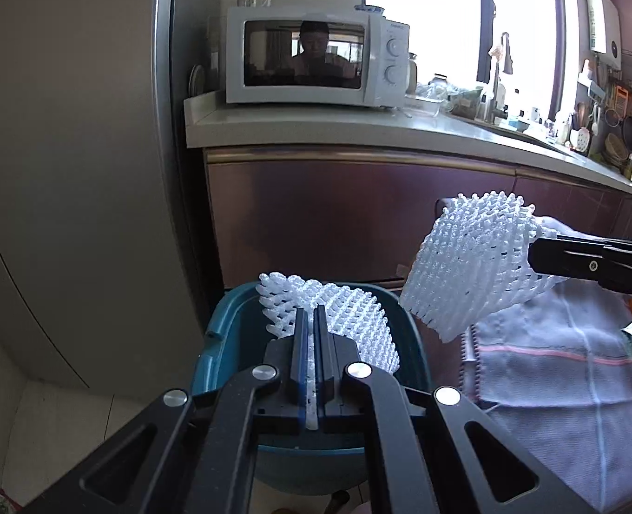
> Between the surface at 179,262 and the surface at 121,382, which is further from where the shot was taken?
the surface at 121,382
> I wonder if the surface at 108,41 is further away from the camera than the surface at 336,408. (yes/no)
yes
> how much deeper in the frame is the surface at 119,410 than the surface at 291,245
9.9 centimeters
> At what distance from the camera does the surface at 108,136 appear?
31.0 centimeters
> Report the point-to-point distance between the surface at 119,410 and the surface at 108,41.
101.0 centimeters
